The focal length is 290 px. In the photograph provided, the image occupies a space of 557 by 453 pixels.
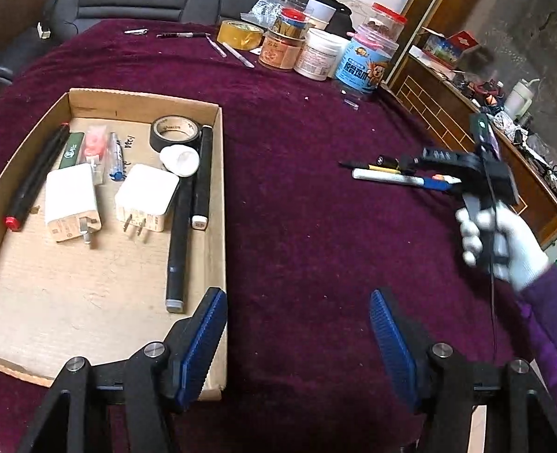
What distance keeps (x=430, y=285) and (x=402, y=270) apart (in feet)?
0.143

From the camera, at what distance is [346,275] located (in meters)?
0.266

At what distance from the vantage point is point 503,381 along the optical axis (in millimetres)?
56

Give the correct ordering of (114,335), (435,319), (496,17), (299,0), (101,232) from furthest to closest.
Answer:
(299,0), (496,17), (435,319), (101,232), (114,335)

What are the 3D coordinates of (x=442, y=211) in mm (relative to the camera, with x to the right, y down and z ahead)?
(266, -24, 413)

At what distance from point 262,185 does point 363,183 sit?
0.503 feet

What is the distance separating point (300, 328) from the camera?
0.708ft

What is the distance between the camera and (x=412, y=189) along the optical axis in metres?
0.419

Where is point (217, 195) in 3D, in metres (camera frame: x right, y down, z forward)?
(-0.051, -0.026, 0.235)

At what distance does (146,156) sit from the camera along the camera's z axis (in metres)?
0.270

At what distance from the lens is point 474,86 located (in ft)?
3.186

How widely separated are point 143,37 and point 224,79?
0.261m

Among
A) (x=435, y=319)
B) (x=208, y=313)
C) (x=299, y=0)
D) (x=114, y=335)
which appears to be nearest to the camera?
(x=208, y=313)

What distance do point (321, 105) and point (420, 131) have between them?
0.243m

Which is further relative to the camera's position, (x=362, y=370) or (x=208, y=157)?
(x=208, y=157)

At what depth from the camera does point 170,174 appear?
0.772ft

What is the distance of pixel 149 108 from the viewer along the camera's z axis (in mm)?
291

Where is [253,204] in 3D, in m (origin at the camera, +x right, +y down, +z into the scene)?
(-0.025, -0.022, 0.283)

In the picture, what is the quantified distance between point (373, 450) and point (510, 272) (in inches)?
9.61

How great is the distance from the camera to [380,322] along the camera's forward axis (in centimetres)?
9.9

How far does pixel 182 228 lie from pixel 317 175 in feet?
0.630

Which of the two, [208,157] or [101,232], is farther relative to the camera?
[208,157]

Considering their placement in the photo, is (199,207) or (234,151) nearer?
(199,207)
